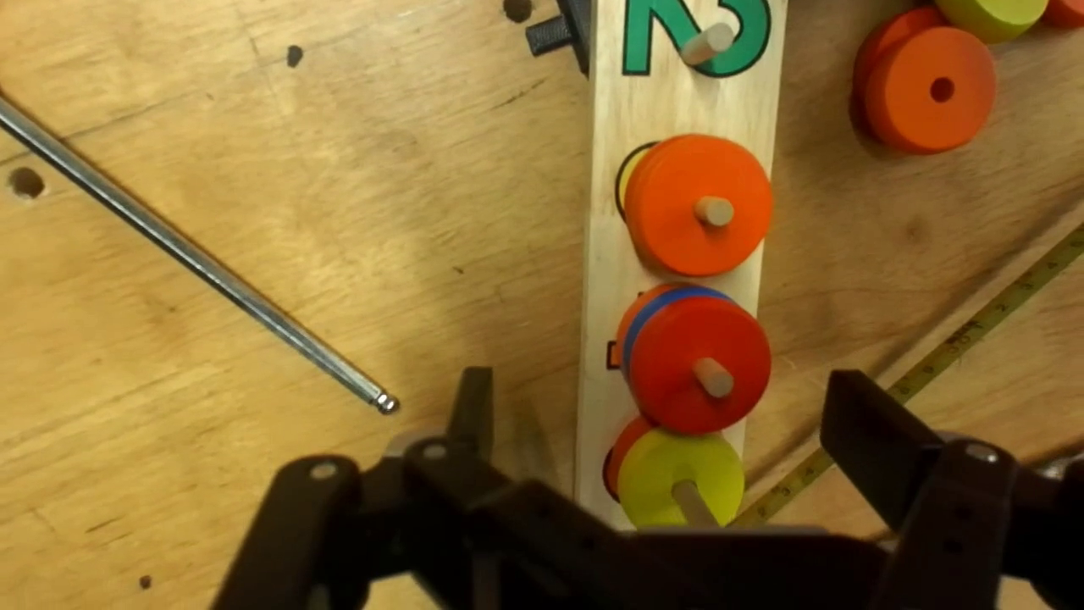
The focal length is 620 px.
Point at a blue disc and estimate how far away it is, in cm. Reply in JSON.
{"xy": [690, 291], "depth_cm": 16.8}
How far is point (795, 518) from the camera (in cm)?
22.3
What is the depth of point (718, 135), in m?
0.178
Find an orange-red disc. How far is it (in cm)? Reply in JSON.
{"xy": [701, 329], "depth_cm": 15.9}
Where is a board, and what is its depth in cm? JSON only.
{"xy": [664, 100], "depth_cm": 17.4}
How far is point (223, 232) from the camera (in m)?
0.194
